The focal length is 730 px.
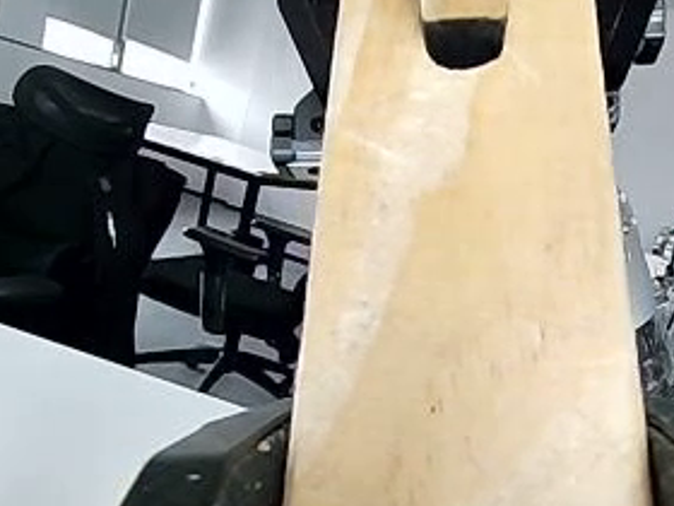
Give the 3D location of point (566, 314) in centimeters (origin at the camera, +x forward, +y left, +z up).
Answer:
(7.6, -2.5, -0.6)

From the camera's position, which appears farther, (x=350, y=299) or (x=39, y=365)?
(x=39, y=365)

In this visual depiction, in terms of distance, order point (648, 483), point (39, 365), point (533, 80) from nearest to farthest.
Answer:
point (648, 483) < point (533, 80) < point (39, 365)

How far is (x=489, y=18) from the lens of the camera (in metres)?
0.095

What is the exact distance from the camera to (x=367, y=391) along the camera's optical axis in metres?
0.075

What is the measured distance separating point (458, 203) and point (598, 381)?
0.086 feet

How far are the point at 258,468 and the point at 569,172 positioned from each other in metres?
0.049

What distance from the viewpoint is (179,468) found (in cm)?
7.1

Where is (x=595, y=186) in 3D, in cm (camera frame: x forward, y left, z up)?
(8.4, -3.0, 0.8)

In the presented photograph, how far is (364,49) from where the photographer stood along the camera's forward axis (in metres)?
0.098

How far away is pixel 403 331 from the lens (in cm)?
7.8

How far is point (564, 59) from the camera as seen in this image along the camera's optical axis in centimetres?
9.4

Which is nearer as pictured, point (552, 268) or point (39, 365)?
point (552, 268)

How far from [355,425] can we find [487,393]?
14 millimetres

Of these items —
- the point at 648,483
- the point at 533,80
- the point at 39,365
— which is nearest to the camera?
the point at 648,483

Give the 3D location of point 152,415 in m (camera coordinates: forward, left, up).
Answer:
(0.653, 0.159, -0.143)

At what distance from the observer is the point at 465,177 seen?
0.283 feet

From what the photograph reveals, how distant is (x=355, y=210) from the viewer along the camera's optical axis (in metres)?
0.086

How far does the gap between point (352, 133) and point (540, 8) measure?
0.031m

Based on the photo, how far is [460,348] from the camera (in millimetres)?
75

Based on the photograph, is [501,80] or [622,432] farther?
[501,80]

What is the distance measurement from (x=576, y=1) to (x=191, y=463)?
7.6 cm
